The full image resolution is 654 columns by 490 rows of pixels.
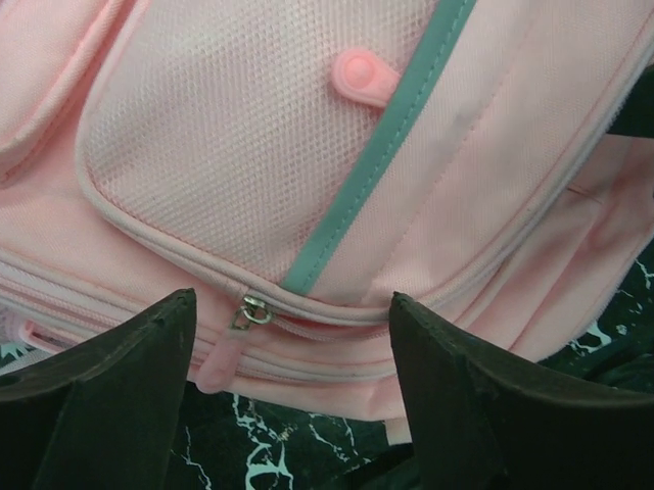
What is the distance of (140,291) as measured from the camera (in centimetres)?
15.1

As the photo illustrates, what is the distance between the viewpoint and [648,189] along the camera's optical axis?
0.202 m

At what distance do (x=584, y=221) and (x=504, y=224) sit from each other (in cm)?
9.4

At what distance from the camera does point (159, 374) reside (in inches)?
4.39

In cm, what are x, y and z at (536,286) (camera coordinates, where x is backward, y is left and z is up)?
(-19.8, -9.1, -1.8)

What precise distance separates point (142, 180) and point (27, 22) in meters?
0.063

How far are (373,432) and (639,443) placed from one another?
0.752 ft

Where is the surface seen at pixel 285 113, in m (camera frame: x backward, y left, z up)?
(-0.126, 0.012, 0.037)

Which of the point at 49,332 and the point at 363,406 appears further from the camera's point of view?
the point at 363,406

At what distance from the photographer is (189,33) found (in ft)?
0.419

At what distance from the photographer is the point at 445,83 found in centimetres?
12.2

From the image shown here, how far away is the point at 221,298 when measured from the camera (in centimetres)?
15.2

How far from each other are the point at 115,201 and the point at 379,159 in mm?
81

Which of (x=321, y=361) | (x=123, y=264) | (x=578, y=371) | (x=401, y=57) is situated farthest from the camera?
(x=578, y=371)

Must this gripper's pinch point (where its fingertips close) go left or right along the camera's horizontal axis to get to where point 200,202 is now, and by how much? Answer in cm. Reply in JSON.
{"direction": "left", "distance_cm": 2.6}

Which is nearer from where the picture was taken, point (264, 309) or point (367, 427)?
point (264, 309)

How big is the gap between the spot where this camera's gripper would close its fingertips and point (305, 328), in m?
0.012

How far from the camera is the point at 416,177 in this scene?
12.9cm

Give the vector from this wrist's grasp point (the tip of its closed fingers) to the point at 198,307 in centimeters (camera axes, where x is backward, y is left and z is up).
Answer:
(-0.6, 3.3, -0.3)

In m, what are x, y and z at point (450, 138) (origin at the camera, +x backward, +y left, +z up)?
(-0.127, -0.034, 0.030)

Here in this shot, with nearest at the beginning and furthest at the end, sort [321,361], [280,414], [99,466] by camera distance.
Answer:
[99,466] < [321,361] < [280,414]

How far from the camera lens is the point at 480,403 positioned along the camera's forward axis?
8.0 cm

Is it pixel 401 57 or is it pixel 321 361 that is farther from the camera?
pixel 321 361

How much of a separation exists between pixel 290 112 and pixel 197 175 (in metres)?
0.033

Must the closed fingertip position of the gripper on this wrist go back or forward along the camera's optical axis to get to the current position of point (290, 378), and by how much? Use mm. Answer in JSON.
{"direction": "forward", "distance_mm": 22}

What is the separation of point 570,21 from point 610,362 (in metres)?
0.250

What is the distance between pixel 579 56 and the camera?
0.127 metres
